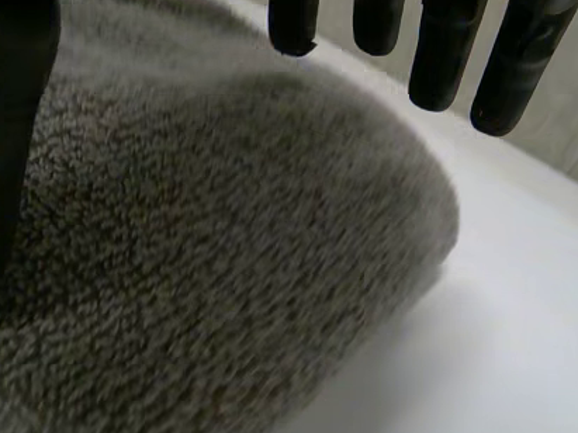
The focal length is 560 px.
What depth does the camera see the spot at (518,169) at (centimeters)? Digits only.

54.9

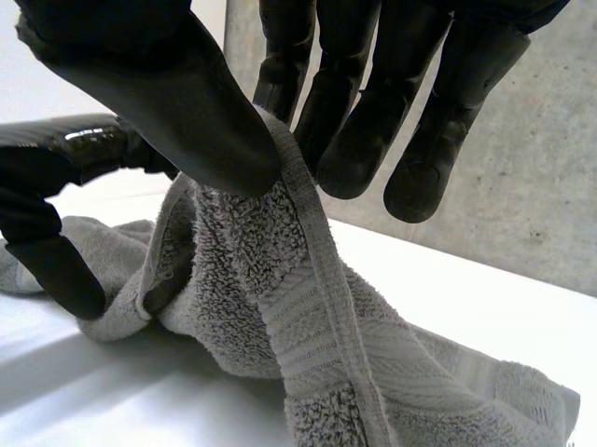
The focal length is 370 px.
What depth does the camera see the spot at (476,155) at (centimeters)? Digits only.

65.4

